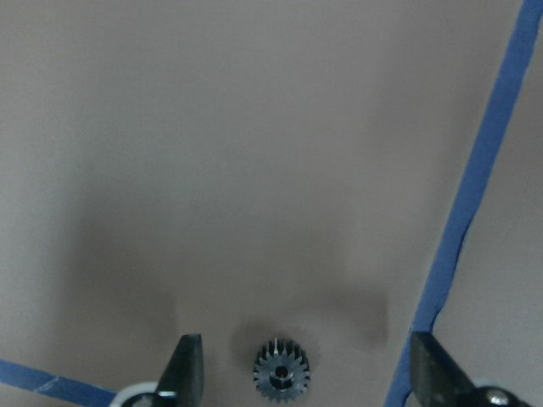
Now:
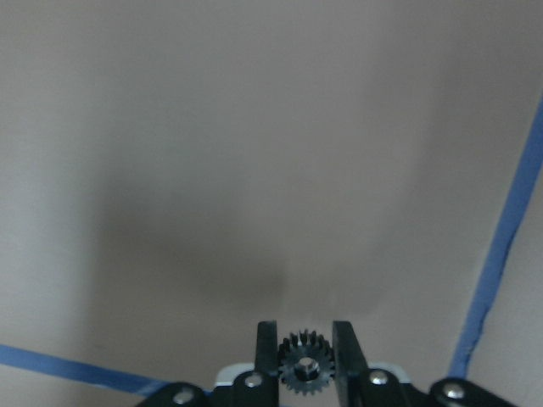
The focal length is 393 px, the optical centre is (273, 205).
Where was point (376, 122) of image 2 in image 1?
[314, 93]
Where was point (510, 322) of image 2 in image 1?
[466, 327]
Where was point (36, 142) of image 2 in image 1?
out of view
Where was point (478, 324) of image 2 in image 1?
[430, 328]
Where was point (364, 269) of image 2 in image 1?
[300, 258]
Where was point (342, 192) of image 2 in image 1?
[276, 170]
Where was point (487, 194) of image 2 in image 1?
[439, 178]
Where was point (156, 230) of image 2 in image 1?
[69, 205]
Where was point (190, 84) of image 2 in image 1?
[110, 44]
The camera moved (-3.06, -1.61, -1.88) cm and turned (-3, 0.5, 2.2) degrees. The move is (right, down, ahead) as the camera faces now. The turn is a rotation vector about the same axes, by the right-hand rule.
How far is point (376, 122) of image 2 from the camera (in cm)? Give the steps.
Same point in image 1: (314, 93)
Lens distortion: small
With the camera's turn undone = (314, 93) rotated by (3, -0.5, -2.2) degrees = (306, 69)
Disparity in x = 306 - 376 = -70 px
Pixels from centre = 306 - 273 = 33 px
Depth = (focal length * move right - pixels from centre * move ahead) / disparity = (393 * (-3.06) - 33 * (-1.88)) / (-70) = (-1202.58 - (-62.04)) / (-70) = -1140.54 / (-70) = 16.3 cm
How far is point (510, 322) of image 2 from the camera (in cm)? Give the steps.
Same point in image 1: (466, 327)
Lens distortion: small
With the camera's turn undone = (466, 327) rotated by (3, -0.5, -2.2) degrees = (463, 297)
Disparity in x = 463 - 510 = -47 px
Pixels from centre = 463 - 273 = 190 px
Depth = (focal length * move right - pixels from centre * move ahead) / disparity = (393 * (-3.06) - 190 * (-1.88)) / (-47) = (-1202.58 - (-357.2)) / (-47) = -845.38 / (-47) = 18.0 cm
